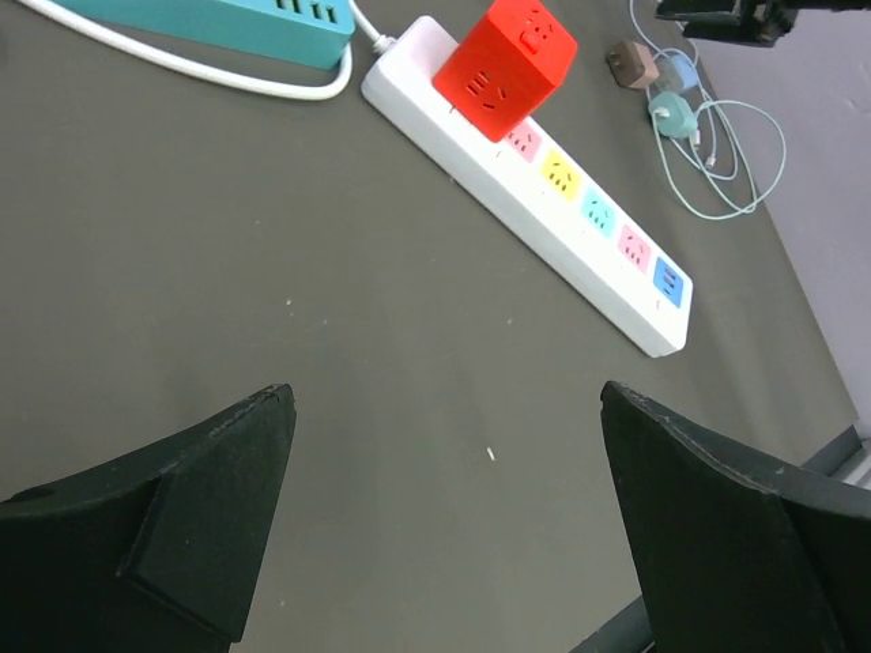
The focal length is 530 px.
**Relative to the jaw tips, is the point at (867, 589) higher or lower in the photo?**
In the photo, the point at (867, 589) appears lower than the jaw tips.

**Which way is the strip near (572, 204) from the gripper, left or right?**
For the strip near (572, 204), it's right.

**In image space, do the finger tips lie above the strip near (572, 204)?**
No.

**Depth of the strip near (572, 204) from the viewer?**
Roughly 0.383 m.

